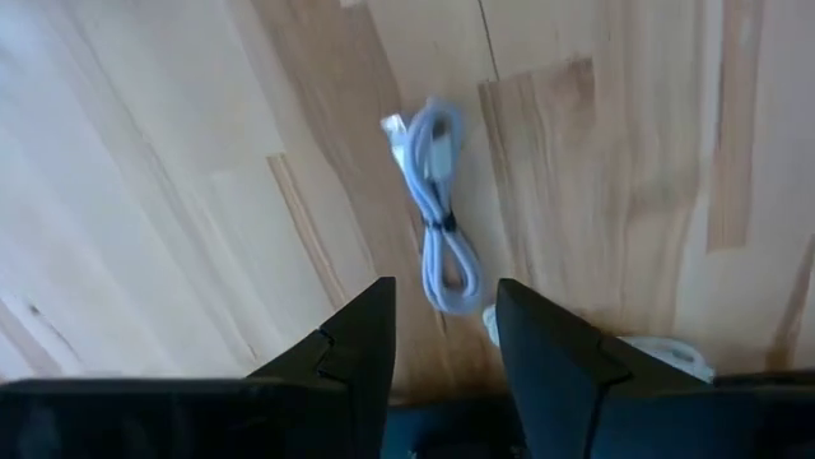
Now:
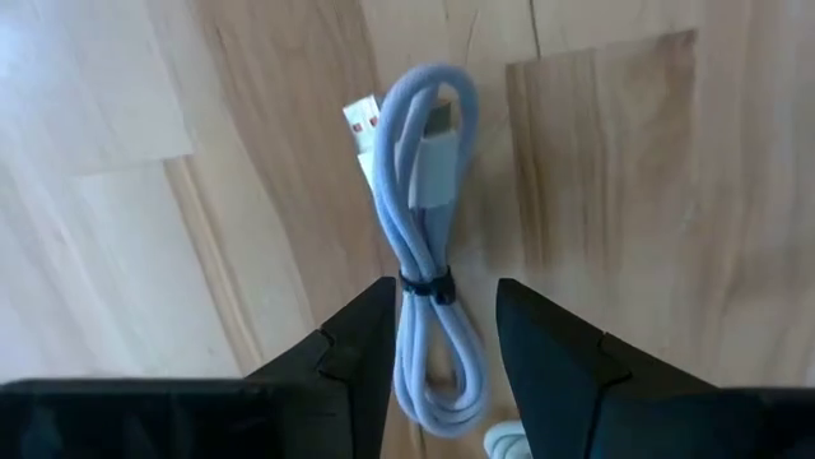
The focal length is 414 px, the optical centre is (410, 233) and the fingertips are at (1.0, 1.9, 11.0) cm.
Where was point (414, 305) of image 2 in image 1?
[433, 235]
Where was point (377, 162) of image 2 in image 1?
[406, 162]
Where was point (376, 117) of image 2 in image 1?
[402, 129]
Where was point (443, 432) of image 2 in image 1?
[456, 312]
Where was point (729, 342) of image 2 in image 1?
[631, 246]
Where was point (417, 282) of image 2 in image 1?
[432, 222]
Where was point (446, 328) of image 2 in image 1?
[453, 247]
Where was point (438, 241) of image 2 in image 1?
[444, 197]
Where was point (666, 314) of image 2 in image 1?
[590, 229]
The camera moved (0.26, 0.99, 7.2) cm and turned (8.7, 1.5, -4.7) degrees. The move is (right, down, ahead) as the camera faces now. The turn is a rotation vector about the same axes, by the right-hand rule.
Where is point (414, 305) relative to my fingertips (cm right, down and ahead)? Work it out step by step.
In image 1: (433, 235)
Lens distortion: small
With the camera's turn undone = (433, 235) rotated by (-8.7, -1.5, 4.7) degrees = (420, 300)
Disparity in x = 420 − 414 = 6 px, too small to triangulate
Depth by eye ≈ 11.4 cm
Right of the camera = (x − centre x) × depth / focal length = (414 − 410) × 11.4 / 414 = 0.1 cm
Down from the camera = (y − centre y) × depth / focal length = (305 − 233) × 11.4 / 414 = 2.0 cm
From the fingertips = (right, down, depth) − fingertips = (0.1, 2.0, 11.4) − (1.0, 1.9, 11.0) = (-0.9, 0.1, 0.4) cm
Would the fingertips close on that exact spot? yes
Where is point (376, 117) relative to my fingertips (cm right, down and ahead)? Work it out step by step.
In image 1: (402, 129)
Lens distortion: small
With the camera's turn undone = (402, 129) rotated by (-8.7, -1.5, 4.7) degrees = (397, 193)
Disparity in y = 193 − 117 = 76 px
Pixels from centre = 193 − 233 = -40 px
Depth = (focal length × move down − pixels from centre × move ahead) / disparity = (414 × 0.99 − (-40) × 7.2) / 76 = (409.86 − (-288)) / 76 = 697.86 / 76 = 9.2 cm
Right of the camera = (x − centre x) × depth / focal length = (376 − 410) × 9.2 / 414 = -0.8 cm
Down from the camera = (y − centre y) × depth / focal length = (117 − 233) × 9.2 / 414 = -2.6 cm
From the fingertips = (right, down, depth) − fingertips = (-0.8, -2.6, 9.2) − (1.0, 1.9, 11.0) = (-1.8, -4.5, -1.8) cm
Would the fingertips close on that exact spot? no
